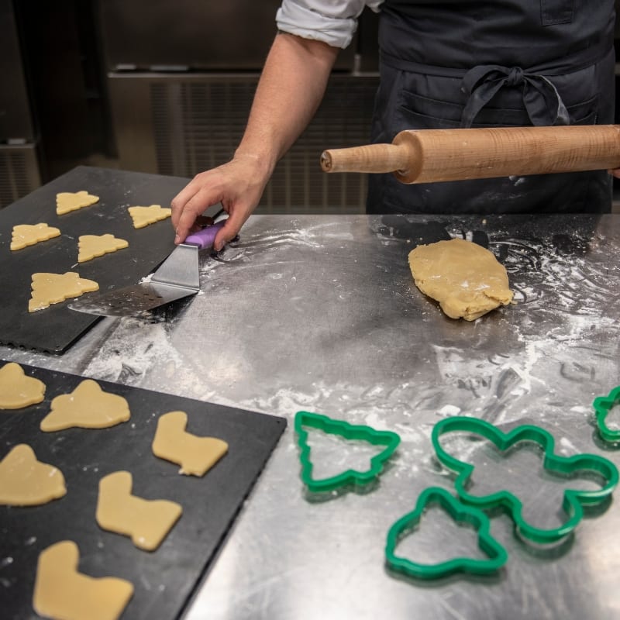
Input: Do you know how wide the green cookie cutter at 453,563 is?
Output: 6.5 centimetres
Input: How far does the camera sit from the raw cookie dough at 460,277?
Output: 105.2 centimetres
